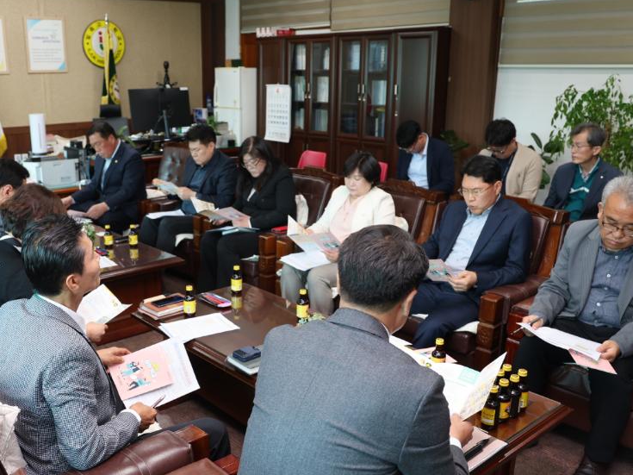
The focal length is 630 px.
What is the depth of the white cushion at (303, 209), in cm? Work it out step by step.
Edges: (301, 194), (302, 225)
True size ≈ 22.0 cm
Size in the image = √((302 - 301)² + (225 - 194)²) = 31 px
Distance from the camera = focal length × true size / size in the image = 630 × 22.0 / 31 = 447.1 cm
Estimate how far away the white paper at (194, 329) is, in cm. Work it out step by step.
Edges: (158, 327), (239, 328)
True size ≈ 35.0 cm
Size in the image = √((239 - 158)² + (328 - 327)²) = 81 px
Distance from the camera = focal length × true size / size in the image = 630 × 35.0 / 81 = 272.2 cm
